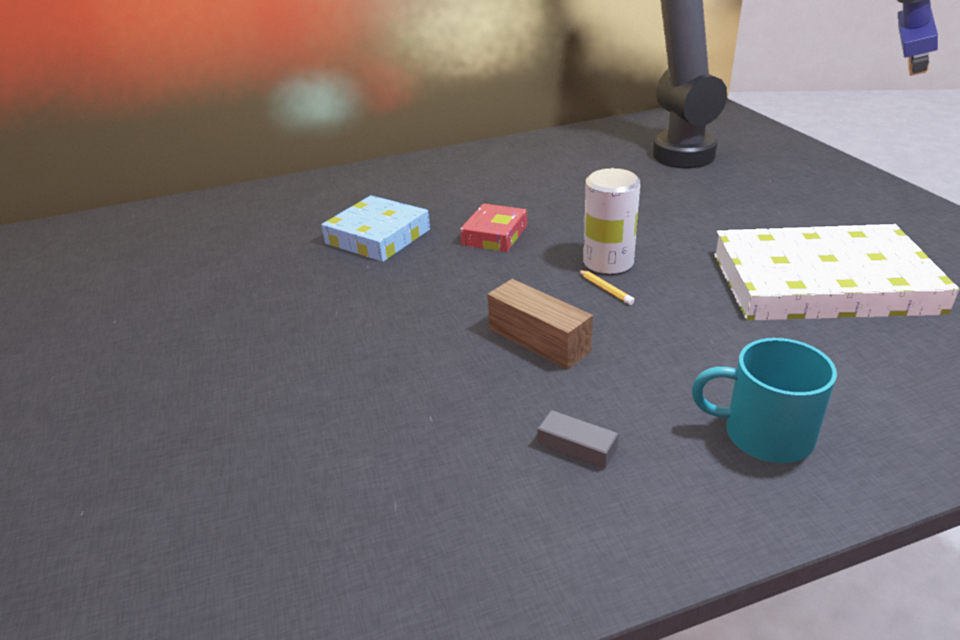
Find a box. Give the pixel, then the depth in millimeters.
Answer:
(494, 227), 975 millimeters

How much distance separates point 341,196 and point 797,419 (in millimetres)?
804

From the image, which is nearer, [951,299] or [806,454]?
[806,454]

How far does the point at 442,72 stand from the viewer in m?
1.24

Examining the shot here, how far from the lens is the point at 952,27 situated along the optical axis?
358.1 centimetres

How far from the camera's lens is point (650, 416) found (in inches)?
27.03

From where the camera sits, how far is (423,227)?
1024 millimetres

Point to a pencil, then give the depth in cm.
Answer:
(608, 287), 86.7 cm

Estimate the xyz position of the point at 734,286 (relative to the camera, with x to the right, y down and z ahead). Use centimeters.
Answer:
(31.2, -4.1, 85.6)

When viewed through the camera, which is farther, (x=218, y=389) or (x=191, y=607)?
(x=218, y=389)

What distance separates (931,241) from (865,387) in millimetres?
355

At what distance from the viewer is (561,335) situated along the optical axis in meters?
0.73

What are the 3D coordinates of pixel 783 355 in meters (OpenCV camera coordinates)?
(0.283, 0.033, 0.651)

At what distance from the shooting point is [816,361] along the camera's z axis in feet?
2.07

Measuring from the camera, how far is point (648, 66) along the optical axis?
136.4cm

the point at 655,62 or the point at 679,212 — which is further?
the point at 655,62

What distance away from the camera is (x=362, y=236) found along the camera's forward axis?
0.96 meters

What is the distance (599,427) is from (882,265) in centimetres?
43.6

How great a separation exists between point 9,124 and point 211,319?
0.52m
